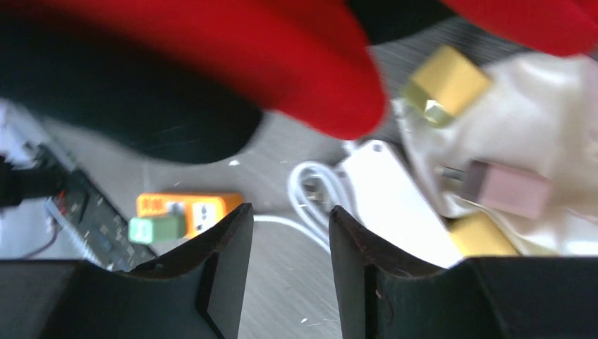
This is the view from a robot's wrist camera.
If you push the green plug sideways from its right side, as seen from the camera, does it move away from the gripper or toward the gripper?
Answer: Away from the gripper.
As a diptych made by cutting this image in two, which panel omits the orange socket strip, left or right?
Answer: Right.
